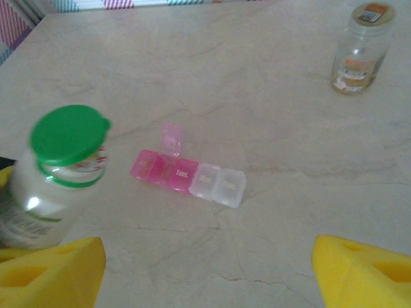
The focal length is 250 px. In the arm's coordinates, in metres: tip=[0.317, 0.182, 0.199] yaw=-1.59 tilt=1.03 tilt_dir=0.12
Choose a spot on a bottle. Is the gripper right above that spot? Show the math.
Bottle: at (58, 173)
Going straight down, the gripper lands at: (247, 288)
Gap right in the image ≈ -0.081 m
Gap up in the image ≈ 0.043 m
Image right, in the arm's axes = (cos(yaw), sin(yaw)) = (cos(-1.59), sin(-1.59)) = (-0.019, -1.000)
Image up, in the arm's axes = (-sin(yaw), cos(yaw)) = (1.000, -0.019)
Move = gap right · image right + gap up · image up = -0.081 · (-0.019, -1.000) + 0.043 · (1.000, -0.019) = (0.045, 0.080) m
Target = tip + move = (0.317, 0.182) + (0.045, 0.080) = (0.362, 0.262) m
Length of the move = √(0.045² + 0.080²) = 0.092 m
Lined up (within 0.02 m)? 0.092 ≥ 0.02, so no
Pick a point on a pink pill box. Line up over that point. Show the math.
Pink pill box: at (189, 174)
Going straight down, the gripper lands at: (247, 288)
Gap right in the image ≈ -0.054 m
Gap up in the image ≈ 0.118 m
Image right, in the arm's axes = (cos(yaw), sin(yaw)) = (cos(-1.59), sin(-1.59)) = (-0.019, -1.000)
Image up, in the arm's axes = (-sin(yaw), cos(yaw)) = (1.000, -0.019)
Move = gap right · image right + gap up · image up = -0.054 · (-0.019, -1.000) + 0.118 · (1.000, -0.019) = (0.119, 0.052) m
Target = tip + move = (0.317, 0.182) + (0.119, 0.052) = (0.436, 0.234) m
Length of the move = √(0.119² + 0.052²) = 0.130 m
Lined up to begin with (within 0.02 m)? 0.130 ≥ 0.02, so no
